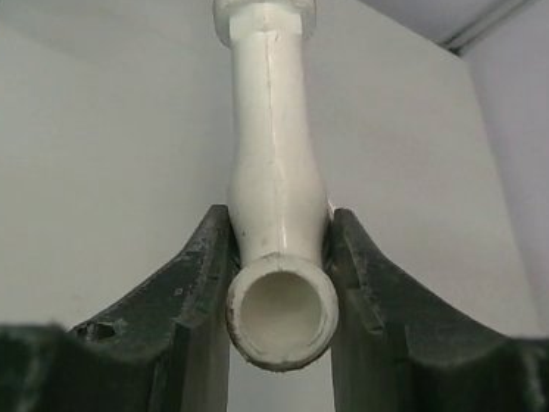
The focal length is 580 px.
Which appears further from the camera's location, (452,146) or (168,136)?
(452,146)

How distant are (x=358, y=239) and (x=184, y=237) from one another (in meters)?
0.378

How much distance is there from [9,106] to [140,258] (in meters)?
0.153

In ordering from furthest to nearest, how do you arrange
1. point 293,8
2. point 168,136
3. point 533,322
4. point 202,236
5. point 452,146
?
point 452,146, point 533,322, point 168,136, point 293,8, point 202,236

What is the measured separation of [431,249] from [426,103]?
0.242 m

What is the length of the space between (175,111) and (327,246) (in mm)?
425

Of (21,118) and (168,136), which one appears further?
(168,136)

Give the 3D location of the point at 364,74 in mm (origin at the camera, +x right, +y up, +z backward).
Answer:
(119, 175, -749)

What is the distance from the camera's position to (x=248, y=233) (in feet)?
0.406

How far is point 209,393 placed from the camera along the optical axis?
8.5 centimetres

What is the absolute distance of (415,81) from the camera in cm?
82.4

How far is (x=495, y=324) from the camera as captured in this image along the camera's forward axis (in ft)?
2.288

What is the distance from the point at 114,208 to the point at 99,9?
0.659ft

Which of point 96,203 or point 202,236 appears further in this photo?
point 96,203

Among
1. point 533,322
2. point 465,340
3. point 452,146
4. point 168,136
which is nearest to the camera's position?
point 465,340

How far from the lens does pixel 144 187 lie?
482 mm

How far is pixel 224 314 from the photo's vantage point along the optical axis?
0.099 meters

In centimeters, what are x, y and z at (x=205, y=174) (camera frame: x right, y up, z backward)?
(-6.3, 2.9, -52.4)

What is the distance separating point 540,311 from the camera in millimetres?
769

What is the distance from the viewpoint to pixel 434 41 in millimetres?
979

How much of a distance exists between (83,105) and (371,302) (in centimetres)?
43.7

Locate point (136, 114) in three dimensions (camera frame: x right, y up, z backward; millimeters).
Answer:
(-122, 82, -506)

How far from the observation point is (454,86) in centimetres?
88.9
